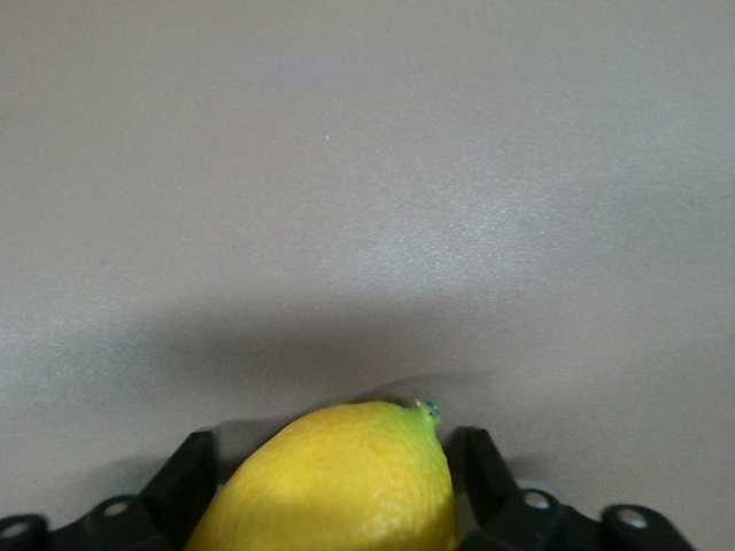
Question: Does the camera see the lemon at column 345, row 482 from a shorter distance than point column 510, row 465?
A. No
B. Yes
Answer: B

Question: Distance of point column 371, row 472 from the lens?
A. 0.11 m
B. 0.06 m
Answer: A

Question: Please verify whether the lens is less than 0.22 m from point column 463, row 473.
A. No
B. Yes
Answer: B

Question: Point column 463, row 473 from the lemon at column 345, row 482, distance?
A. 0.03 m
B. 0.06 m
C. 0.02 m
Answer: B

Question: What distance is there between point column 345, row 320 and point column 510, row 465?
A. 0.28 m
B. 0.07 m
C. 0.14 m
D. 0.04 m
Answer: B

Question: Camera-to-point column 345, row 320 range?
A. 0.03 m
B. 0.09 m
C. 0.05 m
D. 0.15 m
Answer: D

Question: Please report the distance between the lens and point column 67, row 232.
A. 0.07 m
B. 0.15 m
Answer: B

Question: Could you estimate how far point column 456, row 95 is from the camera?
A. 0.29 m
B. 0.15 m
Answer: B

